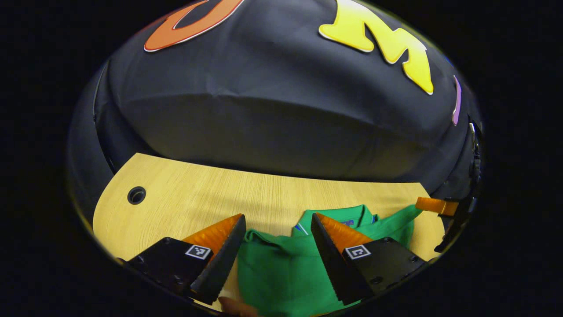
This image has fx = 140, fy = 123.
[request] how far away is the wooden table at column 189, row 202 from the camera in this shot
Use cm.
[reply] 19.3
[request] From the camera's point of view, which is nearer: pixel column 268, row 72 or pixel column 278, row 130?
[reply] pixel column 268, row 72
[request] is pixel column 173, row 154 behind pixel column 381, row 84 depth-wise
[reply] Yes.
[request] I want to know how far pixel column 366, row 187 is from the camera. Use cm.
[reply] 30.0
